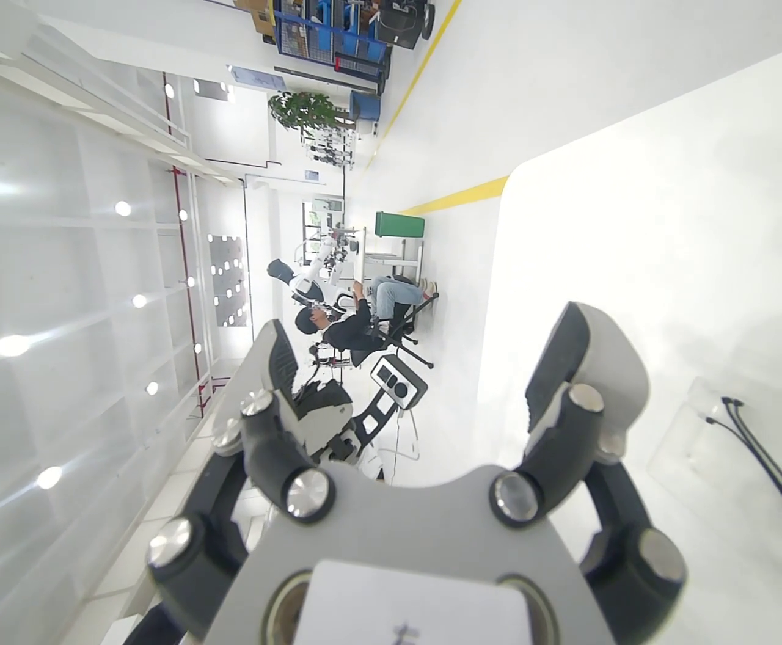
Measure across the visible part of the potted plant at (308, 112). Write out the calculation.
Real span ≈ 106.8 cm
Edge pixels: (270, 111), (338, 113)
Span in pixels = √((338 − 270)² + (113 − 111)²) = 68 px
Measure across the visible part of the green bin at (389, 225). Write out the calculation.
Real span ≈ 49.6 cm
Edge pixels: (375, 223), (424, 227)
Span in pixels = √((424 − 375)² + (227 − 223)²) = 49 px
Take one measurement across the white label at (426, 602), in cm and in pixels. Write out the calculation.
Real span ≈ 3.5 cm
Edge pixels: (305, 602), (525, 602)
Span in pixels = 525 − 305 = 220 px
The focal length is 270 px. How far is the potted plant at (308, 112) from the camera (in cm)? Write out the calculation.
Depth = focal length × real span ÷ span in pixels = 270 × 106.8 ÷ 68 = 424.1 cm
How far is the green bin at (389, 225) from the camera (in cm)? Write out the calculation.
Depth = focal length × real span ÷ span in pixels = 270 × 49.6 ÷ 49 = 273.3 cm
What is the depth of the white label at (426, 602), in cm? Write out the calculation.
Depth = focal length × real span ÷ span in pixels = 270 × 3.5 ÷ 220 = 4.3 cm
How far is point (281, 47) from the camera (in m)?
3.54
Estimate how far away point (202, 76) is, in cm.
377.0
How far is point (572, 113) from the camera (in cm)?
114.4
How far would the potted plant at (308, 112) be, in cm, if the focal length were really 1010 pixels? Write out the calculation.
Depth = focal length × real span ÷ span in pixels = 1010 × 106.8 ÷ 68 = 1586.3 cm
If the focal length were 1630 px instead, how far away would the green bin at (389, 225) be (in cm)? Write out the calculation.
Depth = focal length × real span ÷ span in pixels = 1630 × 49.6 ÷ 49 = 1650.0 cm
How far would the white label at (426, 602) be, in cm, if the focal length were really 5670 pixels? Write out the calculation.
Depth = focal length × real span ÷ span in pixels = 5670 × 3.5 ÷ 220 = 90.2 cm
